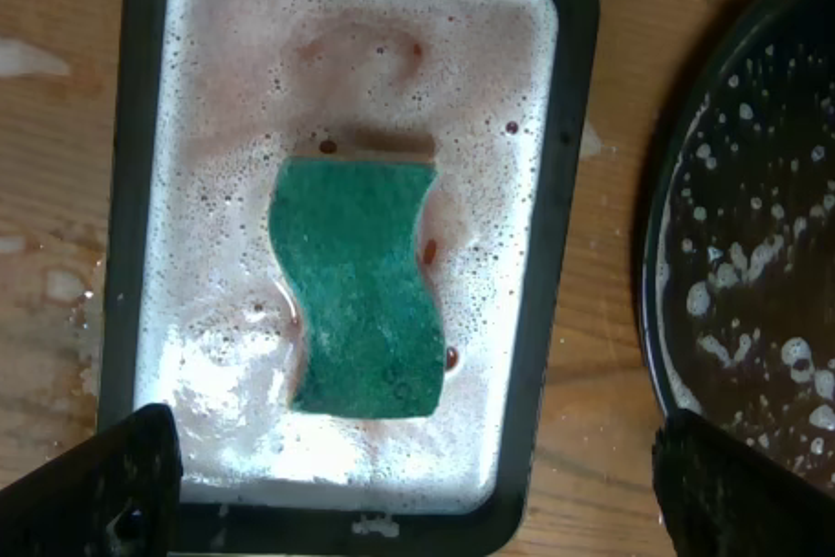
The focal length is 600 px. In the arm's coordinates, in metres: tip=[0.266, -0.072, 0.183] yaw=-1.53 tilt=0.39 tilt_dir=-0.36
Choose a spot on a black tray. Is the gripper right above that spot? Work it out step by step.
Black tray: pixel (253, 528)
Where the gripper would land: (356, 269)
Gap right in the image ~ -0.047 m
Gap up in the image ~ -0.121 m
Image right, in the arm's axes = (cos(yaw), sin(yaw)) = (cos(-1.53), sin(-1.53)) = (0.041, -0.999)
Image up, in the arm's axes = (-sin(yaw), cos(yaw)) = (0.999, 0.041)
Move = gap right * image right + gap up * image up = -0.047 * (0.041, -0.999) + (-0.121) * (0.999, 0.041) = (-0.123, 0.042) m
Goal = tip + move = (0.266, -0.072) + (-0.123, 0.042) = (0.143, -0.030) m
Length of the move = sqrt((-0.123)**2 + 0.042**2) = 0.130 m
Lined up (within 0.02 m)? 0.130 >= 0.02, so no
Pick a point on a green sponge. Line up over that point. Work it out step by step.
Green sponge: pixel (347, 202)
Where the gripper would land: (356, 269)
Gap right in the image ~ -0.004 m
Gap up in the image ~ 0.028 m
Image right, in the arm's axes = (cos(yaw), sin(yaw)) = (cos(-1.53), sin(-1.53)) = (0.041, -0.999)
Image up, in the arm's axes = (-sin(yaw), cos(yaw)) = (0.999, 0.041)
Move = gap right * image right + gap up * image up = -0.004 * (0.041, -0.999) + 0.028 * (0.999, 0.041) = (0.028, 0.005) m
Goal = tip + move = (0.266, -0.072) + (0.028, 0.005) = (0.294, -0.067) m
Length of the move = sqrt(0.028**2 + 0.005**2) = 0.028 m
Lined up before the move (within 0.02 m)? 0.028 >= 0.02, so no
